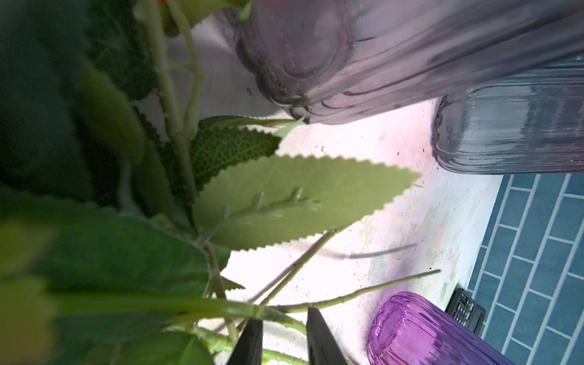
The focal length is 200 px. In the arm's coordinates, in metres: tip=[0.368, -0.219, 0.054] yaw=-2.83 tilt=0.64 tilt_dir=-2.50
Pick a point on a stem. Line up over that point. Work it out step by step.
Stem: at (301, 308)
Where the gripper would land: (242, 271)
Offset right in the image ~ 0.048 m
Offset up in the image ~ -0.050 m
Image right, in the arm's axes = (cos(yaw), sin(yaw)) = (cos(-2.83), sin(-2.83)) = (-0.952, -0.307)
Image up, in the arm's axes = (-sin(yaw), cos(yaw)) = (0.307, -0.952)
Move = offset right * image right + offset up * image up = 0.048 * (-0.952, -0.307) + (-0.050) * (0.307, -0.952) = (-0.061, 0.033) m
Goal = tip + move = (0.368, -0.219) + (-0.061, 0.033) = (0.307, -0.186) m
Length of the move = sqrt((-0.061)**2 + 0.033**2) = 0.069 m
Lined up already (within 0.02 m)? 0.069 >= 0.02, so no
